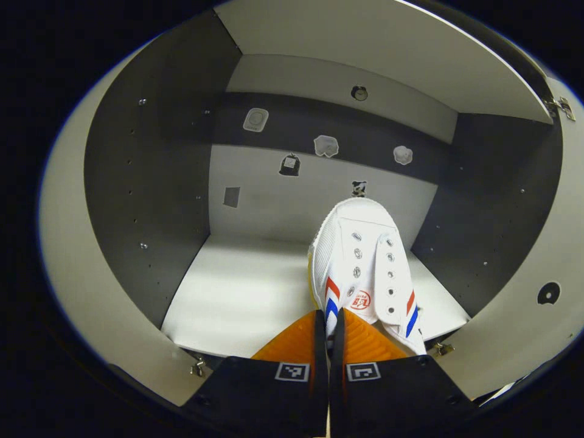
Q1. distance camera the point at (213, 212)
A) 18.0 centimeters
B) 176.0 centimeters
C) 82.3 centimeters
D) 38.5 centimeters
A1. D) 38.5 centimeters

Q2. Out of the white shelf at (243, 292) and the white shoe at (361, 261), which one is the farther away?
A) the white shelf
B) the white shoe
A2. A) the white shelf

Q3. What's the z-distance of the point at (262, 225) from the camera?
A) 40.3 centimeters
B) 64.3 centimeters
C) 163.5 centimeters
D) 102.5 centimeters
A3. A) 40.3 centimeters

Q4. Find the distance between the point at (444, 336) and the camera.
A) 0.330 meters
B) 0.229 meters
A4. B) 0.229 meters

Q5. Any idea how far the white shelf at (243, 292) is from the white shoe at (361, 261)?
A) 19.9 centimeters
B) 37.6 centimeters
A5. A) 19.9 centimeters

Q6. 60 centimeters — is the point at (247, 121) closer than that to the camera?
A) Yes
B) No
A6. A) Yes

